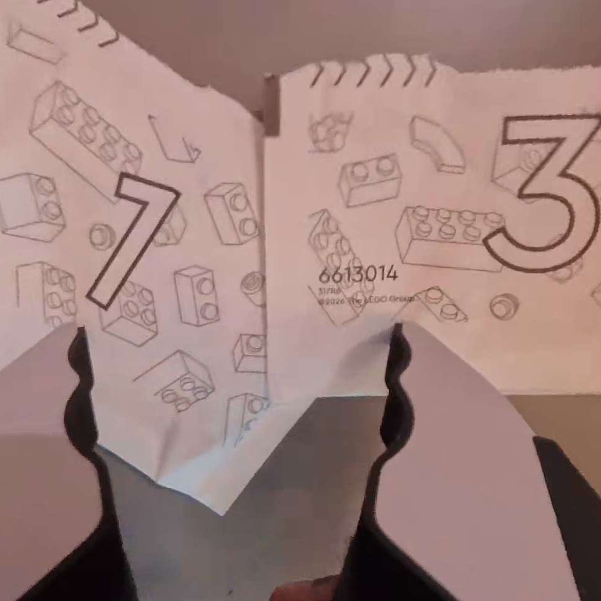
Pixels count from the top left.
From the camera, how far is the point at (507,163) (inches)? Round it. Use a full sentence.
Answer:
The z-distance from the camera to the point at (507,163) is 6 inches.
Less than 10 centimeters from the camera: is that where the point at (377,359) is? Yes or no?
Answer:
no
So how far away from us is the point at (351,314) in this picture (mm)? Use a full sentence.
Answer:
The range from the camera to the point at (351,314) is 145 millimeters.
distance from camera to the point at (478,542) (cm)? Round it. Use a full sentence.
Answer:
The point at (478,542) is at a depth of 7 centimeters.
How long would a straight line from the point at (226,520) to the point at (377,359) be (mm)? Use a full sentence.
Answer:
Taking depth into account, the point at (226,520) and the point at (377,359) are 67 millimeters apart.
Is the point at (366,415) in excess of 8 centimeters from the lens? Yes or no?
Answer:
yes
